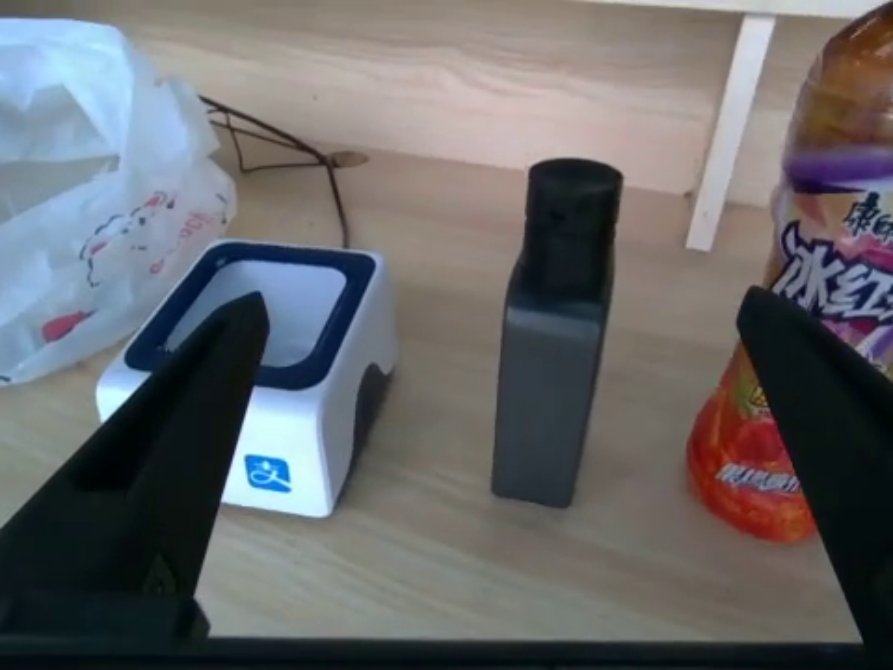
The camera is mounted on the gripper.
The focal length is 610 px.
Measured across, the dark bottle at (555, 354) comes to three centimetres.
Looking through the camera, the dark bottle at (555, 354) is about twenty centimetres away.
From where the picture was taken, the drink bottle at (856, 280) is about seventeen centimetres away.
